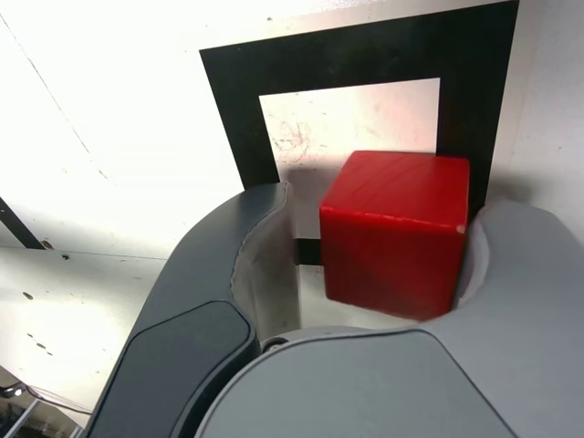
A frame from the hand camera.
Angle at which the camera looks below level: 47 deg
